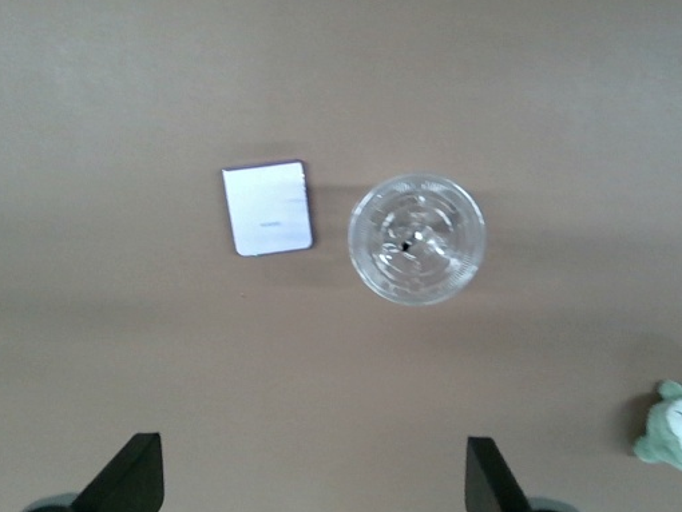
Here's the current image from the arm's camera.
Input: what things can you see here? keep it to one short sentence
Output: a clear round glass item, a flat pale rectangular object, part of a green plush toy and two dark gripper fingers on a plain brownish surface.
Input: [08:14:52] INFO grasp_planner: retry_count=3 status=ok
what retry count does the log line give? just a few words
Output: 3 retries
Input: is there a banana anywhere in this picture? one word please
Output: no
Input: How far from the camera would you say pixel (x=614, y=278) is?
Output: Around 52.5 cm
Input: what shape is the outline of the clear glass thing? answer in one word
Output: round
Input: Does the table at (x=309, y=500) fall at a range of less than 100 cm from the camera?
Output: Yes
